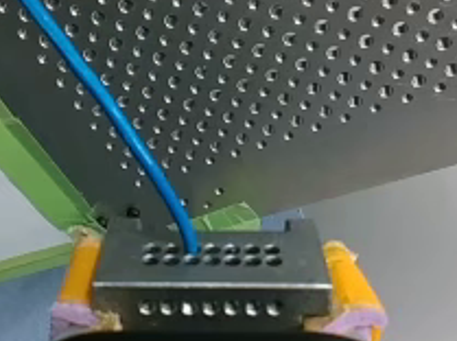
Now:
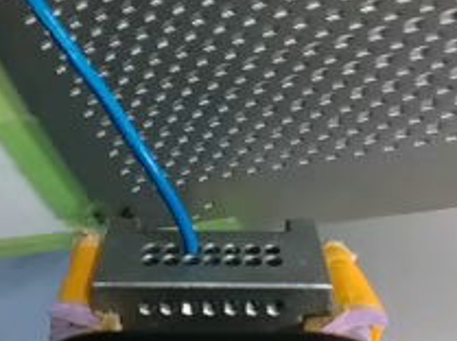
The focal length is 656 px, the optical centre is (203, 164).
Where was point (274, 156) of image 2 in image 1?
[281, 126]
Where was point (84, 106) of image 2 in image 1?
[73, 97]
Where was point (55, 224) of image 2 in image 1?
[56, 236]
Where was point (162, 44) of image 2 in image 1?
[147, 17]
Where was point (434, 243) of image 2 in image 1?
out of view
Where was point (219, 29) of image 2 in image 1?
out of view
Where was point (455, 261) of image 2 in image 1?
out of view
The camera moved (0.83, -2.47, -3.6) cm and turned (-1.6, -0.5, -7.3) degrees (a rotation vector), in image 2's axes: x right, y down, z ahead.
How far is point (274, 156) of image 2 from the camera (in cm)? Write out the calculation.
Same point in image 1: (281, 126)
Lens distortion: small
Corrected for the turn = (281, 126) rotated by (1.6, 0.5, 7.3) degrees = (292, 118)
Disparity in y = 118 - 156 = -38 px
Pixels from centre = 118 - 164 = -46 px
Depth = (focal length * move down - pixels from centre * move ahead) / disparity = (656 * (-2.47) - (-46) * (-3.6)) / (-38) = (-1620.32 - 165.6) / (-38) = -1785.92 / (-38) = 47.0 cm
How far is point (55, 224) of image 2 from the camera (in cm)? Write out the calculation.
Same point in image 1: (56, 236)
Lens distortion: small
Corrected for the turn = (56, 236) rotated by (1.6, 0.5, 7.3) degrees = (56, 199)
Disparity in y = 199 - 224 = -25 px
Pixels from centre = 199 - 164 = 35 px
Depth = (focal length * move down - pixels from centre * move ahead) / disparity = (656 * (-2.47) - 35 * (-3.6)) / (-25) = (-1620.32 - (-126)) / (-25) = -1494.32 / (-25) = 59.8 cm
